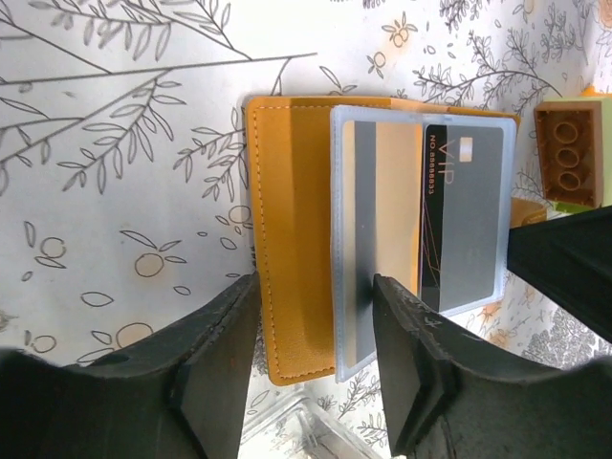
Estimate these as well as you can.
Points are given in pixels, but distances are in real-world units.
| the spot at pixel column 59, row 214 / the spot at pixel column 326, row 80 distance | 9.8 cm |
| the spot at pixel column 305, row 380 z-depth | 16.7 cm |
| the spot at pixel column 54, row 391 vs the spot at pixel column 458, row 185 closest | the spot at pixel column 54, row 391 |
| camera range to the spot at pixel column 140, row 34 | 11.7 cm |
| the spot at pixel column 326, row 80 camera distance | 15.2 cm |
